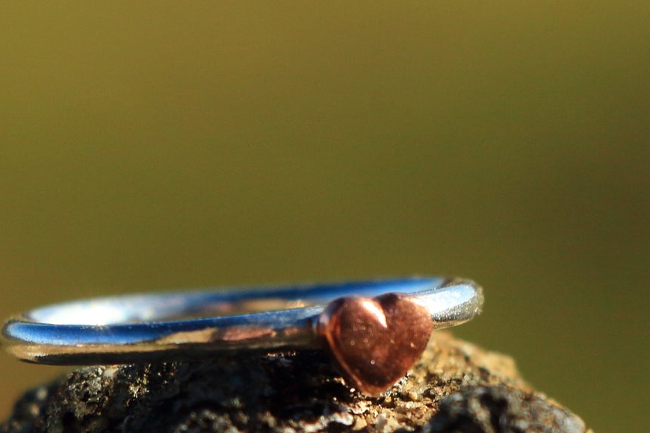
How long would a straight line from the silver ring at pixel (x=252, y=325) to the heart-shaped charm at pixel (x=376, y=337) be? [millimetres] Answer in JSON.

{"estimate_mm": 5}

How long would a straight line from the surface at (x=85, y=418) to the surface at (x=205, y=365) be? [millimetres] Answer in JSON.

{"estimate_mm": 7}

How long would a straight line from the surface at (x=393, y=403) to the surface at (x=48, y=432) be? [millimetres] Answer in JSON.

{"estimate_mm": 15}

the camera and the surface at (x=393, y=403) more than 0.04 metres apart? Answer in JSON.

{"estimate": true}

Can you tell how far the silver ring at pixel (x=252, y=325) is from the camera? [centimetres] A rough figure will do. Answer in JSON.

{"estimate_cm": 7}

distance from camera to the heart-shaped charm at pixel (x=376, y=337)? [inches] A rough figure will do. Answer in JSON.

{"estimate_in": 3}

